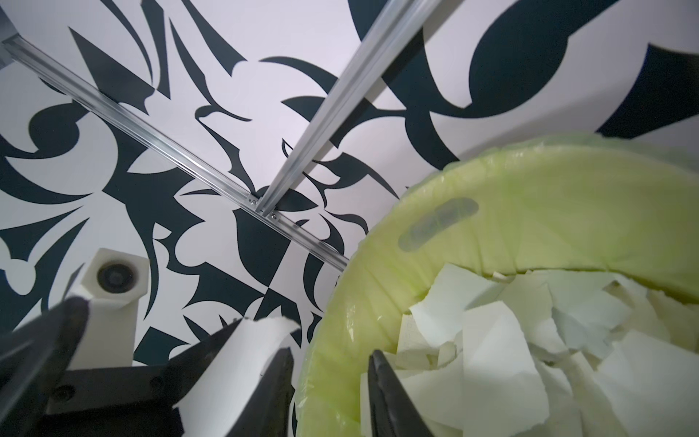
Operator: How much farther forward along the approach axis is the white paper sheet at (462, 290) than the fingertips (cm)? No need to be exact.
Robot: 14
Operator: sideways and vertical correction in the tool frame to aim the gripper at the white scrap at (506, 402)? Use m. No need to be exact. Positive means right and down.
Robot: 0.13, 0.11
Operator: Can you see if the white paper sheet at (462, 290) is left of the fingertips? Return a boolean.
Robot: False
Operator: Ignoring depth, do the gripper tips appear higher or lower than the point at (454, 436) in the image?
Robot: Higher
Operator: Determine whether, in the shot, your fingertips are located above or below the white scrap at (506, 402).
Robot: Above
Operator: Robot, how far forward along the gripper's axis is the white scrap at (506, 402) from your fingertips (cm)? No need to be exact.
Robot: 5
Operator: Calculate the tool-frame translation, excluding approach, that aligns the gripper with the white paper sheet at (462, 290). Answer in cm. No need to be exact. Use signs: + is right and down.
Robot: 13, 9
